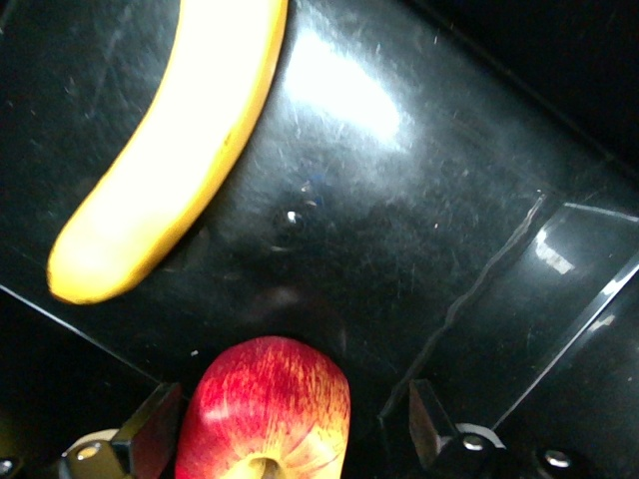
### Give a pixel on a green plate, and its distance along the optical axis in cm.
I can't find the green plate in this picture.

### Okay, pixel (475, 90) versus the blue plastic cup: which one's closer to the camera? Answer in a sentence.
I don't see the blue plastic cup anywhere in the frame.

